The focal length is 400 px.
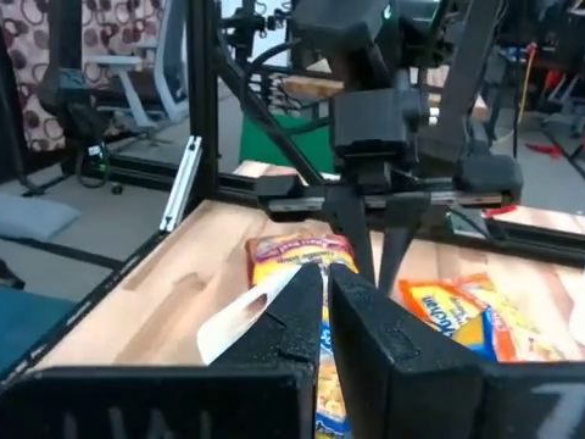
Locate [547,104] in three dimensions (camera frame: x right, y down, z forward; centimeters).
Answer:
(251.5, -113.4, 387.0)

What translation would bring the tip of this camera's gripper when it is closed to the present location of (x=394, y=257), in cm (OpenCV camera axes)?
(5.8, 0.7, 16.0)

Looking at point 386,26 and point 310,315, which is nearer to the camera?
point 310,315

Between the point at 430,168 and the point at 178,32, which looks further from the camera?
the point at 178,32

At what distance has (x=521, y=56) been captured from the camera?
141.67 inches

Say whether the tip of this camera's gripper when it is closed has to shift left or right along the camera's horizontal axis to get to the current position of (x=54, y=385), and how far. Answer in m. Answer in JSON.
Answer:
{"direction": "left", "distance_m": 0.032}

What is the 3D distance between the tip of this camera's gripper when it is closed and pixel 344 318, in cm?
2.5

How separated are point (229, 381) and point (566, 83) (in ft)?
15.296

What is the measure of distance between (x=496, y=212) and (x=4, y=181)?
2603 mm

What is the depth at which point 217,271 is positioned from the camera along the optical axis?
500 mm

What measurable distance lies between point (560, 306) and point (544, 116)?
14.236ft

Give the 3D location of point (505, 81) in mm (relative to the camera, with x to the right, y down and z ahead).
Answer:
(2039, -1326, 3777)

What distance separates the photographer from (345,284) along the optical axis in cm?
9.1

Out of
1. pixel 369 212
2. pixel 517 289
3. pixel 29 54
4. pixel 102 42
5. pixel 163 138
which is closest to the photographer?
pixel 369 212

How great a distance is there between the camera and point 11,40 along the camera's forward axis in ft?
6.675

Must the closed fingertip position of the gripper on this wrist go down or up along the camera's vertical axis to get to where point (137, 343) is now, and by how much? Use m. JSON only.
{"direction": "down", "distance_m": 0.103}

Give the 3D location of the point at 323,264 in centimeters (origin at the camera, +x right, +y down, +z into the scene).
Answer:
(3.6, 5.1, 46.1)

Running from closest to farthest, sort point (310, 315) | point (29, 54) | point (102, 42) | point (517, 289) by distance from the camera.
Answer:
point (310, 315), point (517, 289), point (29, 54), point (102, 42)

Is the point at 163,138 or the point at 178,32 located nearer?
the point at 178,32

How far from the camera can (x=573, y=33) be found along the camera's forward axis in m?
3.373

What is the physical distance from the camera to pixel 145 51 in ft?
8.369

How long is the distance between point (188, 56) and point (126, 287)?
324 mm

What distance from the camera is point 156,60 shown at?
2.363m

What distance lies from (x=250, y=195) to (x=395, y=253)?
403 millimetres

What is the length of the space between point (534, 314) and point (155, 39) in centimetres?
281.4

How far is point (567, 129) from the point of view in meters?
3.970

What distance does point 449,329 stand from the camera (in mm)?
402
